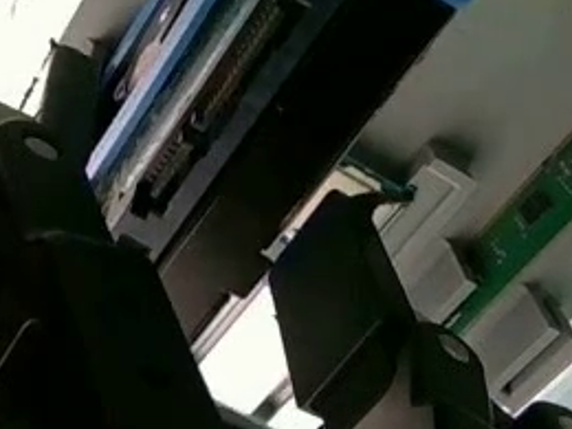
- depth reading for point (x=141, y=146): 0.143 m
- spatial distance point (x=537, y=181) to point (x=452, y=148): 0.030 m
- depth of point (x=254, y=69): 0.121 m
